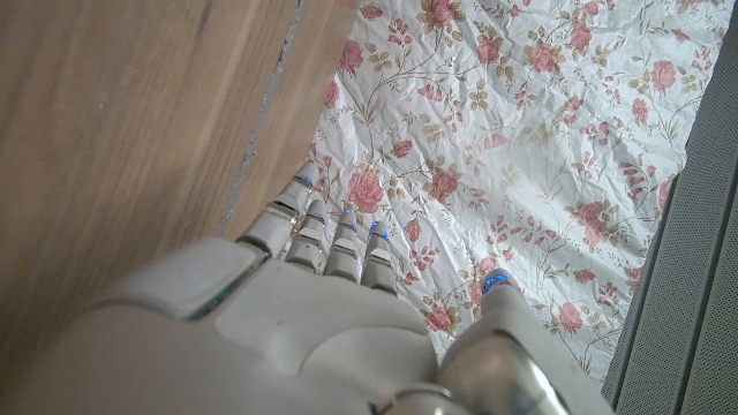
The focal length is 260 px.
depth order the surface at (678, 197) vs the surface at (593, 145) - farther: the surface at (678, 197)
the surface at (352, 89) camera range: 554 millimetres
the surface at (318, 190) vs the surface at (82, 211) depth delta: 418 millimetres
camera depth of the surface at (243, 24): 198 millimetres
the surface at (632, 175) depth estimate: 585 millimetres
